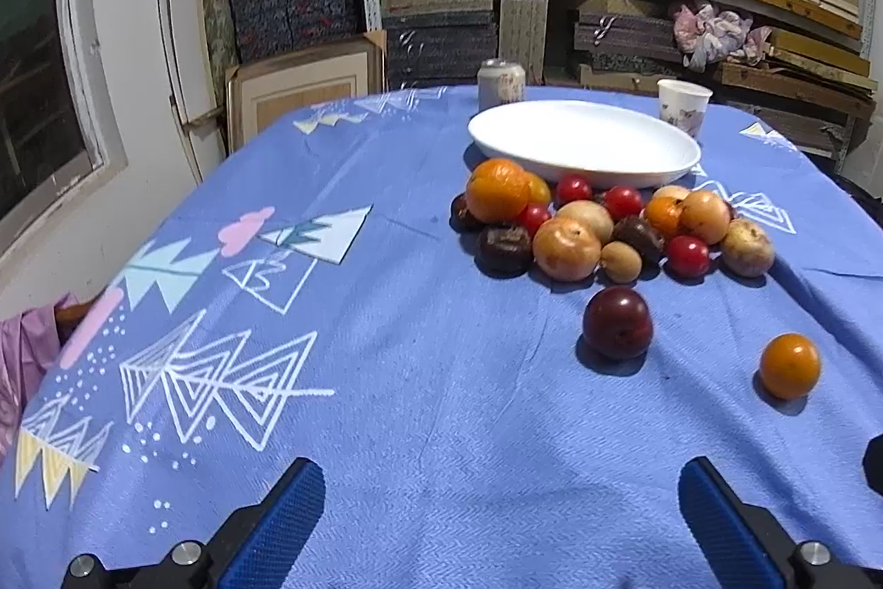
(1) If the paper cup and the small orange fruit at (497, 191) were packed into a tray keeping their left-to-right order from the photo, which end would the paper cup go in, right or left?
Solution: Right
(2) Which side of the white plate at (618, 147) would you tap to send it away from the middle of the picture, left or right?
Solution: Left
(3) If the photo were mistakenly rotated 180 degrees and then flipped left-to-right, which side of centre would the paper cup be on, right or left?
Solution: Right
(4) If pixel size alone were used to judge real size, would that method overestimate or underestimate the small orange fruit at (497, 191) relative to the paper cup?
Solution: Overestimate
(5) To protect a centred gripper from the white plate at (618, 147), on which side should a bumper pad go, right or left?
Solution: Right
